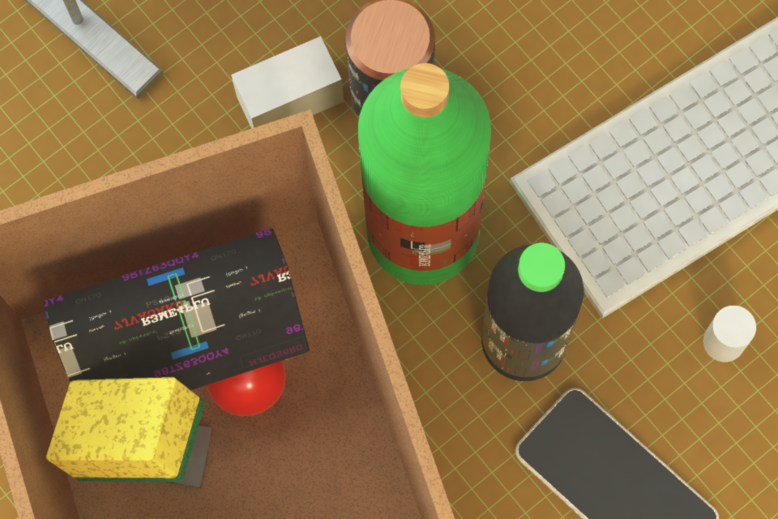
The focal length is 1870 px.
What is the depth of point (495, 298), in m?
1.284
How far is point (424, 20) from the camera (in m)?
1.376
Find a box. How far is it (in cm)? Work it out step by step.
Location: (184, 317)
Opposite edges: (61, 363), (292, 289)
Apparent size = sqrt((292 - 61)^2 + (363 - 289)^2) = 243 px
Actual size ≈ 16.7 cm
Distance = focal length * actual size / apparent size = 1870 * 16.7 / 243 = 128.5 cm
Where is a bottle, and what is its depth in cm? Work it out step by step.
Location: (424, 172)
Opposite edges: (361, 173), (485, 173)
Apparent size = 485 - 361 = 124 px
Actual size ≈ 8.3 cm
Distance = focal length * actual size / apparent size = 1870 * 8.3 / 124 = 125.2 cm
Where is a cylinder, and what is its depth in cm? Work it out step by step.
Location: (729, 333)
Opposite edges: (712, 321), (746, 346)
Apparent size = sqrt((746 - 712)^2 + (346 - 321)^2) = 42 px
Actual size ≈ 3.1 cm
Distance = focal length * actual size / apparent size = 1870 * 3.1 / 42 = 138.0 cm
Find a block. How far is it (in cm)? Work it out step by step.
Location: (289, 84)
Opposite edges: (242, 107), (335, 67)
Apparent size = sqrt((335 - 242)^2 + (107 - 67)^2) = 101 px
Actual size ≈ 7.8 cm
Distance = focal length * actual size / apparent size = 1870 * 7.8 / 101 = 144.4 cm
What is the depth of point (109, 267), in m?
1.393
